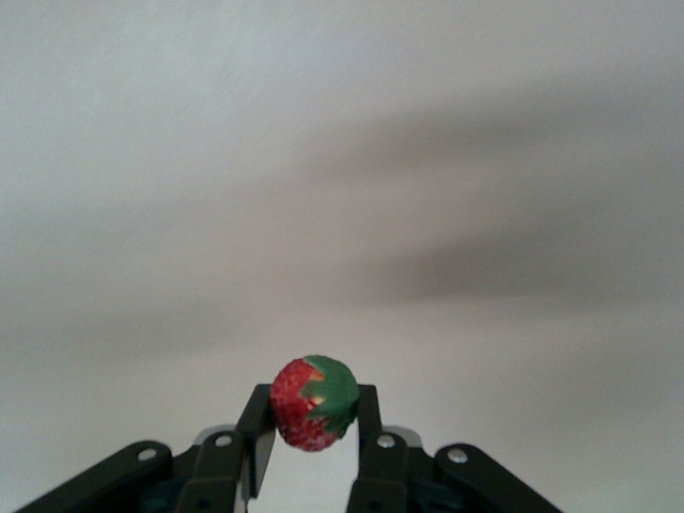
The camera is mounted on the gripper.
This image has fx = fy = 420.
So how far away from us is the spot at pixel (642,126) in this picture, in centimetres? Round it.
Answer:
about 24 cm
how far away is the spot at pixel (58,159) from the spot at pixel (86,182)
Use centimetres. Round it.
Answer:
about 2 cm
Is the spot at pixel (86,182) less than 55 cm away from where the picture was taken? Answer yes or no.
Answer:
yes
